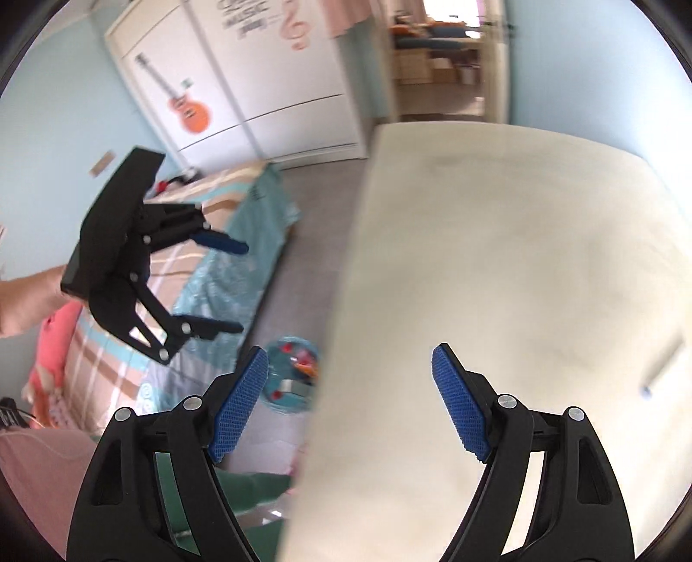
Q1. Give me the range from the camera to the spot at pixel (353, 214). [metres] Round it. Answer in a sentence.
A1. The depth is 1.4 m.

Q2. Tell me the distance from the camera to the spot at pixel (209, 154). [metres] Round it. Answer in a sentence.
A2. Its depth is about 1.9 m.

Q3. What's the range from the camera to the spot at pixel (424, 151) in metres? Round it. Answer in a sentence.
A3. The depth is 0.4 m.

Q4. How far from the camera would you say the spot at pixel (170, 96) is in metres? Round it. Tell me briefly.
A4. Around 1.4 m.

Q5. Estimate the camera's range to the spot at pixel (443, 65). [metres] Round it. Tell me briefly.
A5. 2.3 m, roughly.

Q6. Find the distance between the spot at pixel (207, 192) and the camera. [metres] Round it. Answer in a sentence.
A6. It's roughly 1.1 m from the lens.

